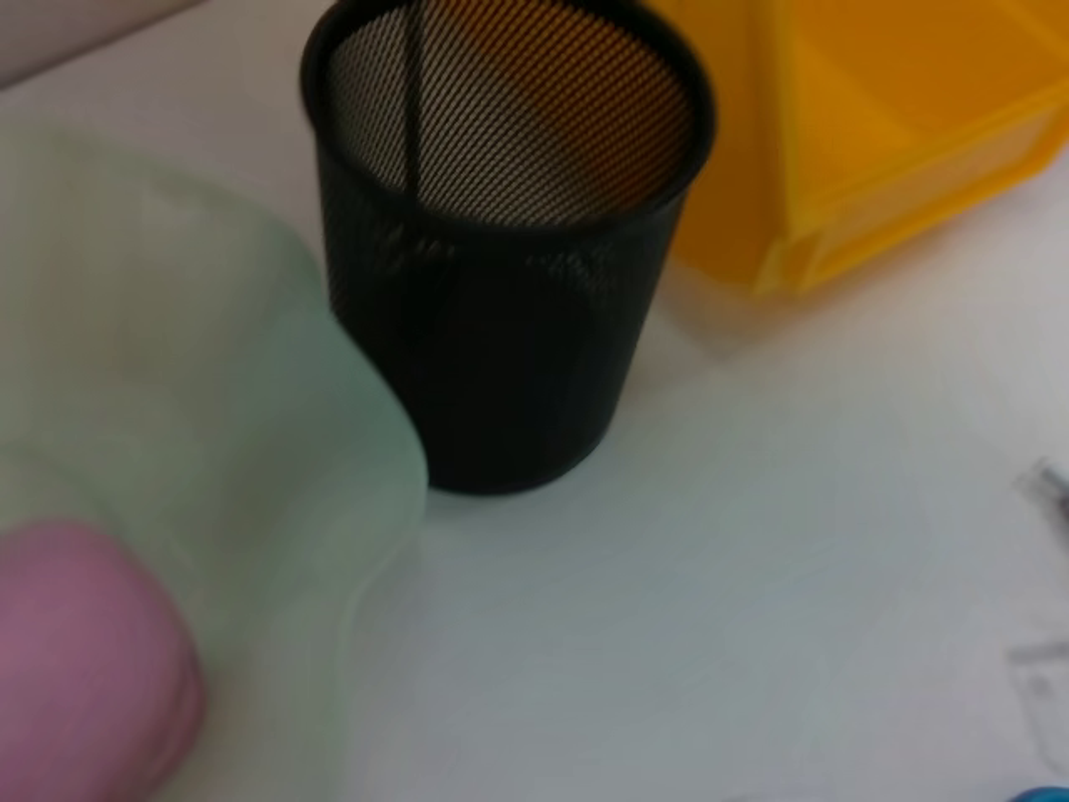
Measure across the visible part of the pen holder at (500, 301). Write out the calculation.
Physical size: about 7.5 cm
Edge pixels: (324, 248), (668, 248)
Apparent size = 668 - 324 = 344 px
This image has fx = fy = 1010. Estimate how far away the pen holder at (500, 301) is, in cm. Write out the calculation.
Depth = focal length * physical size / apparent size = 1010 * 7.5 / 344 = 22.0 cm
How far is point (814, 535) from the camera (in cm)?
27.5
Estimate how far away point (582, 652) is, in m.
0.25
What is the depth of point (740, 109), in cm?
24.7
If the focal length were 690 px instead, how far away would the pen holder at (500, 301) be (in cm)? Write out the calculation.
Depth = focal length * physical size / apparent size = 690 * 7.5 / 344 = 15.0 cm
